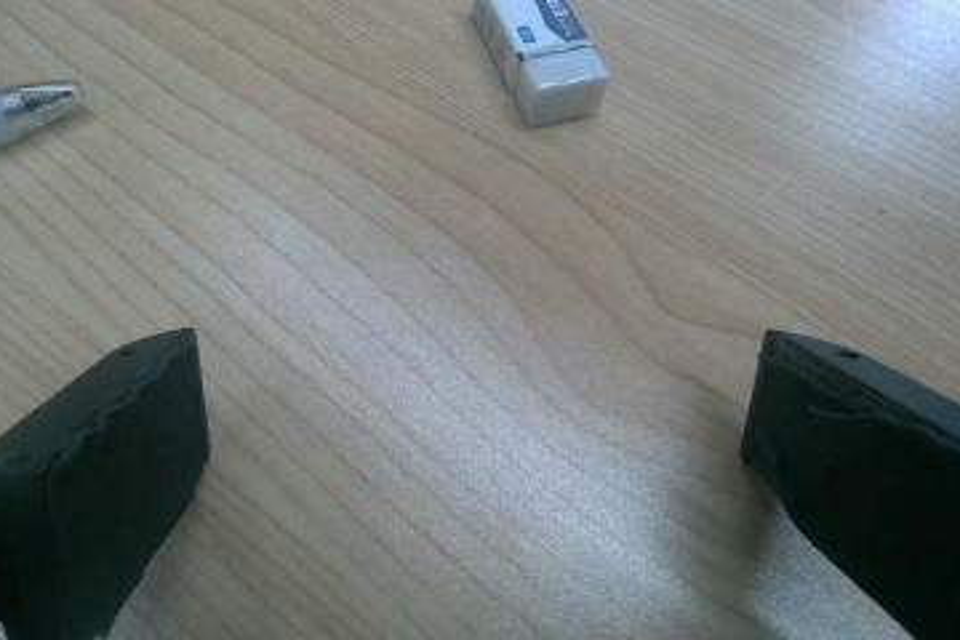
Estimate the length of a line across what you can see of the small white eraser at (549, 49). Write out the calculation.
True span ≈ 1.9 cm
Edge pixels: (503, 72), (584, 32)
Apparent span = √((584 − 503)² + (72 − 32)²) = 90 px
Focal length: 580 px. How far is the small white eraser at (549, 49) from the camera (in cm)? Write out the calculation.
Distance from the camera = focal length × true span ÷ apparent span = 580 × 1.9 ÷ 90 = 12.2 cm
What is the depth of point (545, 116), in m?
0.129
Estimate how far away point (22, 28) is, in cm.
14.8
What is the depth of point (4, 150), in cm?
12.9
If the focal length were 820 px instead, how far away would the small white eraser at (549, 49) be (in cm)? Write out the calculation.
Distance from the camera = focal length × true span ÷ apparent span = 820 × 1.9 ÷ 90 = 17.3 cm
